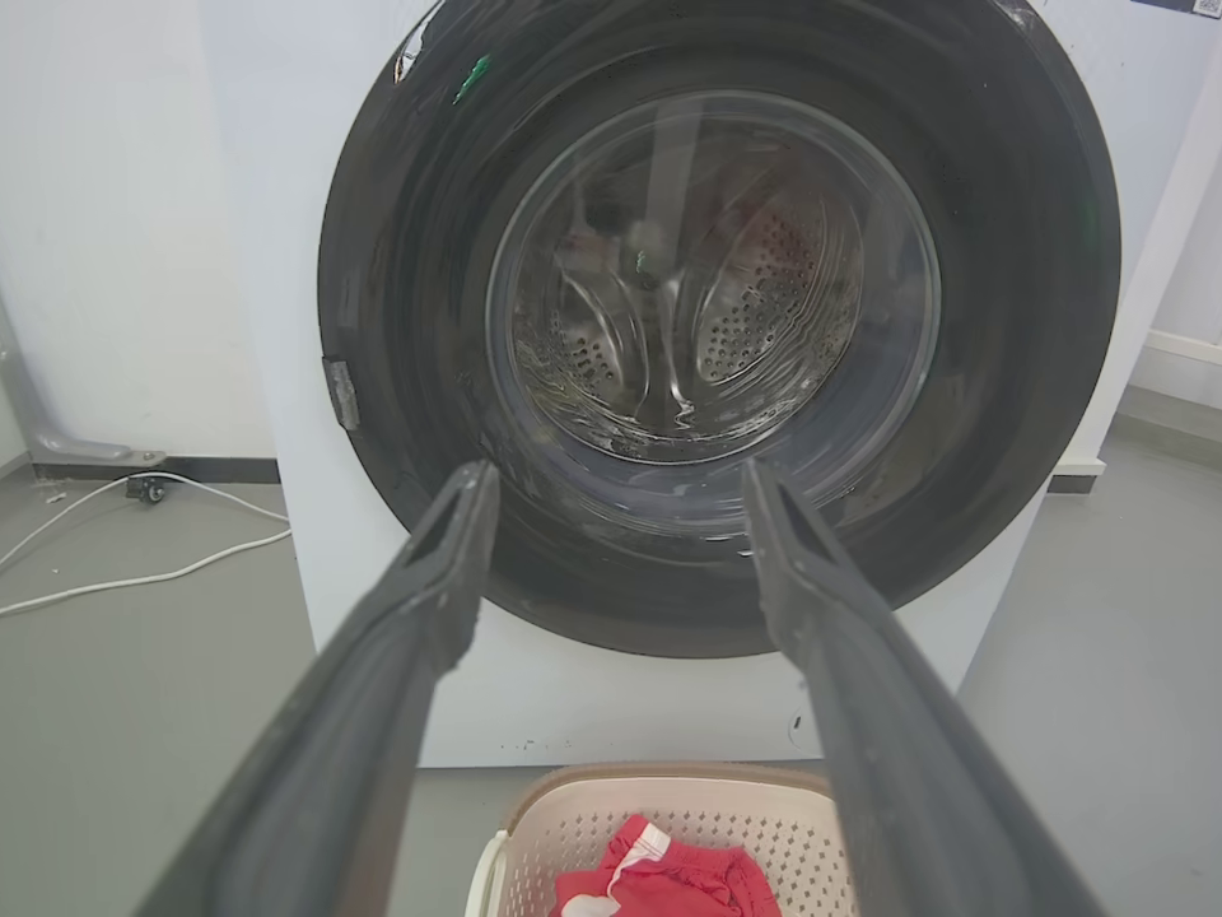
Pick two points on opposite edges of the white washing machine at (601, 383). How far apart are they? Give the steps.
Real size ≈ 55.0 cm
Endpoints: (264, 383), (1095, 383)
Apparent size = 1095 - 264 = 831 px
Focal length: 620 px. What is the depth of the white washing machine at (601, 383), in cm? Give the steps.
Distance = focal length * real size / apparent size = 620 * 55.0 / 831 = 41.0 cm
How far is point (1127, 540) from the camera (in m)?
1.114
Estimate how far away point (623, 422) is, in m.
0.515
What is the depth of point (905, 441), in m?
0.441
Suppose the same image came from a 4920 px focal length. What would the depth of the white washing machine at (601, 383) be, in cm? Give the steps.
Distance = focal length * real size / apparent size = 4920 * 55.0 / 831 = 325.6 cm
